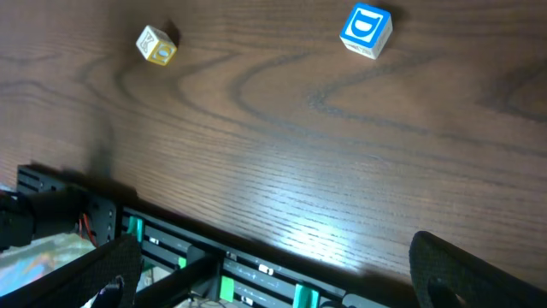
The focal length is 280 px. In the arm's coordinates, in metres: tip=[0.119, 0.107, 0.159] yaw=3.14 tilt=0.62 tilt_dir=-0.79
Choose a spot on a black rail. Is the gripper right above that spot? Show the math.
Black rail: at (255, 265)
Spot straight below the gripper: (358, 191)
Error right in the image ≈ -0.099 m
Error up in the image ≈ -0.081 m
Image right, in the arm's axes = (cos(yaw), sin(yaw)) = (cos(3.14), sin(3.14)) = (-1.000, 0.002)
Image up, in the arm's axes = (-sin(yaw), cos(yaw)) = (-0.002, -1.000)
Move = error right × image right + error up × image up = -0.099 × (-1.000, 0.002) + (-0.081) × (-0.002, -1.000) = (0.099, 0.081) m
New position = tip + move = (0.119, 0.107) + (0.099, 0.081) = (0.218, 0.188) m
Length of the move = √(0.099² + 0.081²) = 0.128 m
Lined up (within 0.02 m)? 0.128 ≥ 0.02, so no
